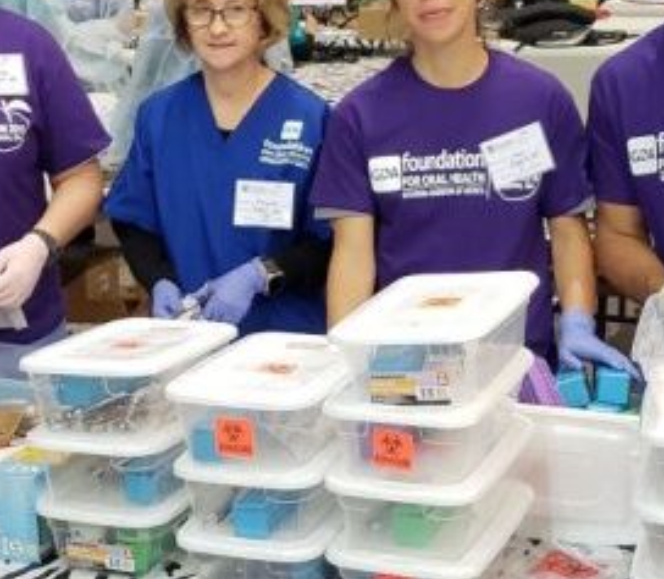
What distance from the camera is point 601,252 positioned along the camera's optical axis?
2.22 meters

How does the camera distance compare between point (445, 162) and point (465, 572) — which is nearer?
point (465, 572)

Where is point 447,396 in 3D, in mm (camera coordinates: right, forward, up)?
(131, 1700, -121)

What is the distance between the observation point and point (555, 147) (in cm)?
220

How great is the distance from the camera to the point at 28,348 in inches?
99.0

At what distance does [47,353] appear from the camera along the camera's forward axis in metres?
1.87

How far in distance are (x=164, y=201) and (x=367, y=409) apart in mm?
848

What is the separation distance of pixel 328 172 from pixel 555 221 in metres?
0.34

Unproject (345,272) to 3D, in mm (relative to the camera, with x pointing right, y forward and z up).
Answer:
(20, 2228, 25)

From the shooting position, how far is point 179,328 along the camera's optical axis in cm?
203

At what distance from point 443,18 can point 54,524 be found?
886 mm

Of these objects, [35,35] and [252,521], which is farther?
[35,35]

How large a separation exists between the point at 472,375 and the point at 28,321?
1.05 m

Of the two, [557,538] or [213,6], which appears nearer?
[557,538]

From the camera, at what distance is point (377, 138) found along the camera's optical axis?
2212mm

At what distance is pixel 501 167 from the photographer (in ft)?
7.16

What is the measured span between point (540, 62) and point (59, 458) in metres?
2.32

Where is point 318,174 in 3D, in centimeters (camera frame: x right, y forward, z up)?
(-2, 226, 17)

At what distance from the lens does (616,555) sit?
1877 mm

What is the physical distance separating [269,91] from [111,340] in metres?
0.59

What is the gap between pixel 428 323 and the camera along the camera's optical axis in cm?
172
